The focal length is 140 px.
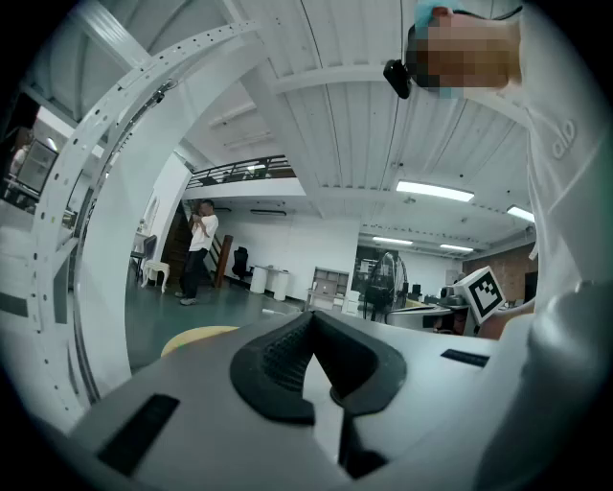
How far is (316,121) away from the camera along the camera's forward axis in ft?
4.93

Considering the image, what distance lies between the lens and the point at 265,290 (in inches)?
154.24

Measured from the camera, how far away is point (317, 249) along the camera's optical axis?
392.6 cm

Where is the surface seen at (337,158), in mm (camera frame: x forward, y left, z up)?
(2068, -473, 1311)

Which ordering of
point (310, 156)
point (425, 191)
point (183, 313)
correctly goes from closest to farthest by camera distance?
point (183, 313) → point (425, 191) → point (310, 156)

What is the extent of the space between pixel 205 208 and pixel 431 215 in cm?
463.6

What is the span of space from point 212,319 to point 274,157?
3.88 metres

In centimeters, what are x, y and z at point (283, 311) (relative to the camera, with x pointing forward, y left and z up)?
(266.8, 48.4, -137.0)

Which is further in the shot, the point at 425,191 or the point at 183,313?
the point at 425,191

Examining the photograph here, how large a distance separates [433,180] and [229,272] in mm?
5601

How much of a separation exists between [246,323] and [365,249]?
4.96 metres

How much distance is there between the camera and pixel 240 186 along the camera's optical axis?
3.48m

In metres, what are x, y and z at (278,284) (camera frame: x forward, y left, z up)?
(3.509, 0.736, -1.069)

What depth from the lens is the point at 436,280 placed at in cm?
410.5

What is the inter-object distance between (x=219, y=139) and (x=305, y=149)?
637.6 centimetres

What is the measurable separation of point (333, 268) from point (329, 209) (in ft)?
5.17

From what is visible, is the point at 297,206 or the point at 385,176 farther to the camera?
the point at 297,206

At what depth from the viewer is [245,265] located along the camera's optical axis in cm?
418.5

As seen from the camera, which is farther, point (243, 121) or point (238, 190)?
point (243, 121)

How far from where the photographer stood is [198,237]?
1.83 m

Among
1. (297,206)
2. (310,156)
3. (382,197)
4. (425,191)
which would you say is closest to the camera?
(425,191)

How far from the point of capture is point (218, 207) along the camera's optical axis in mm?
4700

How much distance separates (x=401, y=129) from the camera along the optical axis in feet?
4.21
